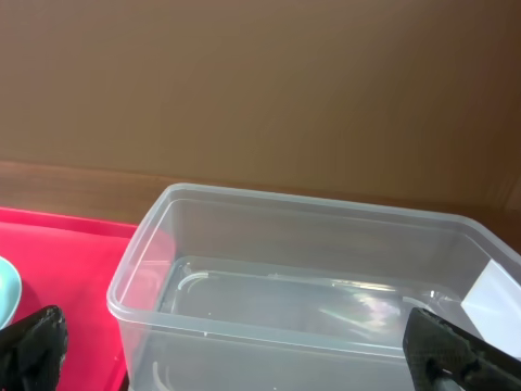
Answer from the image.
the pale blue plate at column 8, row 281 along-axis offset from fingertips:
18.5cm
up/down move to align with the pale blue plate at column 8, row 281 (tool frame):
down: 13.5cm
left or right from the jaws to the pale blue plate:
left
